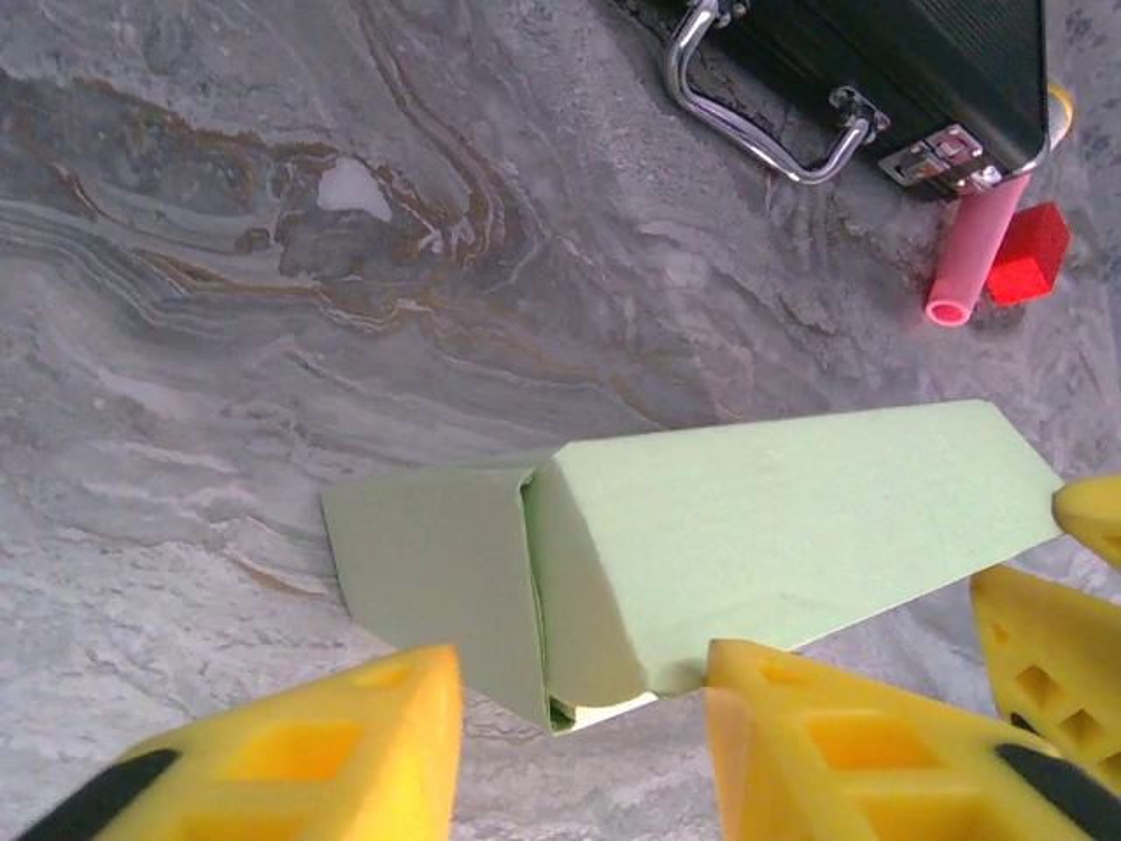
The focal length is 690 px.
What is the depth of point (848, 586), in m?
0.119
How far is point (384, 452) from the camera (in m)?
0.198
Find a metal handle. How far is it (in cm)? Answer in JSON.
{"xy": [862, 121], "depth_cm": 30.5}
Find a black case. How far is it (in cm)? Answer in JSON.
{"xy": [948, 74], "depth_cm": 29.3}
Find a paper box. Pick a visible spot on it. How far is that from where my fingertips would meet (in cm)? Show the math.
Where the fingertips would meet: at (578, 680), depth: about 9.3 cm
Paper box: at (582, 568), depth: about 10.1 cm
Forward = object depth - fingertip depth = 10.1 - 9.3 = 0.8 cm
Right of the fingertips: about 0.1 cm
Down from the fingertips: about -1.4 cm
Distance = sqrt(forward^2 + right^2 + down^2) = sqrt(0.8^2 + 0.1^2 + (-1.4)^2) = 1.6 cm
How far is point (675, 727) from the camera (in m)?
0.242
